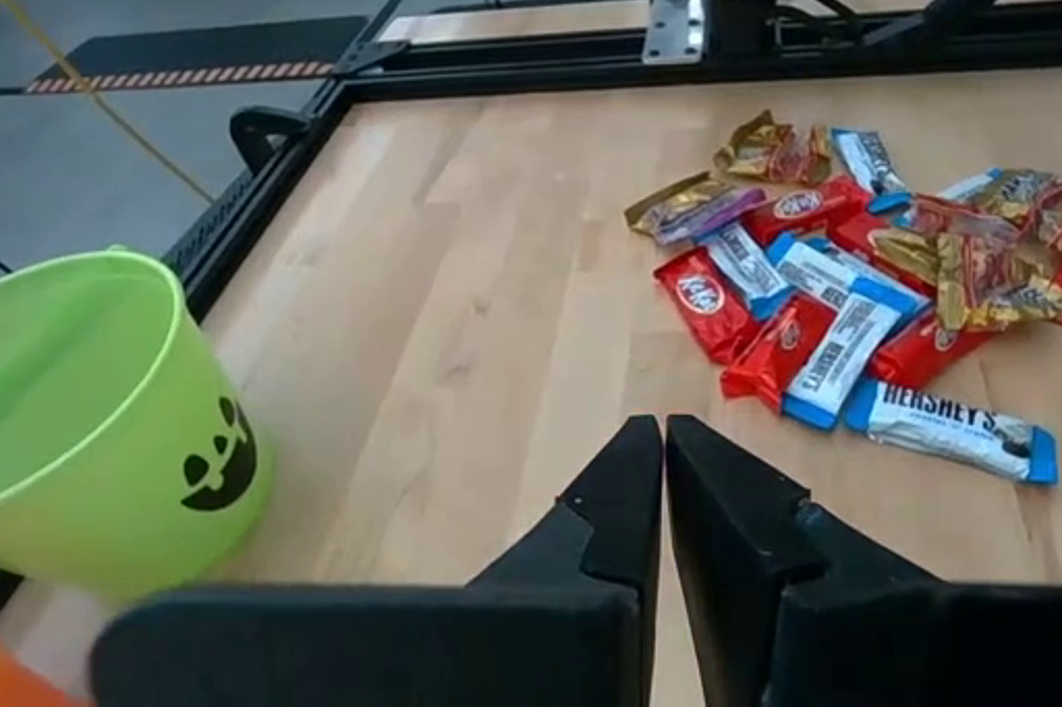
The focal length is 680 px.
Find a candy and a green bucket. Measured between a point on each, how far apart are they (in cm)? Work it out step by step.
Candy: pixel (924, 423), depth ~ 32.0 cm
Green bucket: pixel (104, 461), depth ~ 25.7 cm
Difference across the image ~ 34.6 cm
Depth difference = 32.0 - 25.7 = 6.3 cm
Total distance = sqrt(difference across the image**2 + depth difference**2) = sqrt(34.6**2 + 6.3**2) = 35.2 cm
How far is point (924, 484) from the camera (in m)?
0.31
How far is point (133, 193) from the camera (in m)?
2.23
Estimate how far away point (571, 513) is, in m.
0.07
